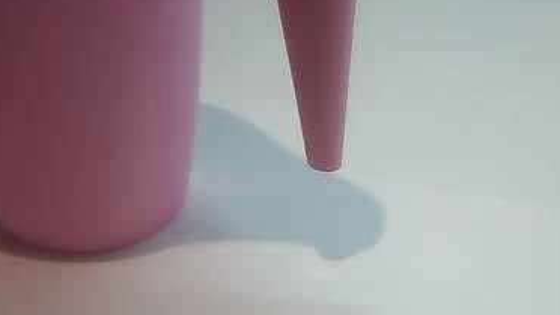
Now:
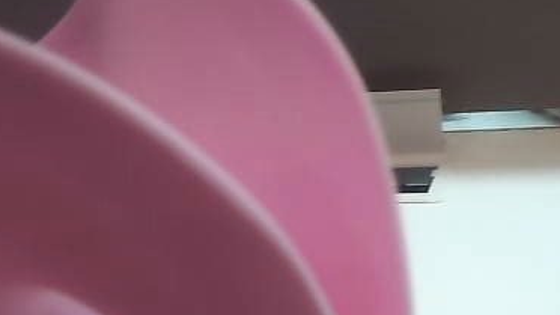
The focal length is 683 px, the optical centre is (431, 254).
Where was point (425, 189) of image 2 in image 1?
out of view
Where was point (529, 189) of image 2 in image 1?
out of view
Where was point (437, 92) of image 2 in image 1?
out of view
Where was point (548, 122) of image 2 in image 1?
out of view
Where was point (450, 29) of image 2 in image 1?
out of view
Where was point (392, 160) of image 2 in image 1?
out of view
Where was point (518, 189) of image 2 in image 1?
out of view
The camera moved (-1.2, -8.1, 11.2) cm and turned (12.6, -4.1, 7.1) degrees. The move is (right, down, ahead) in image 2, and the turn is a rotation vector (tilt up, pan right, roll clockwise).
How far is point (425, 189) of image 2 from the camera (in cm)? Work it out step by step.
Match in image 1: out of view, so can't triangulate
Depth by eye ≈ 54.4 cm
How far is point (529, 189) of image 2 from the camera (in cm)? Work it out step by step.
Match in image 1: out of view, so can't triangulate
Depth by eye ≈ 52.6 cm
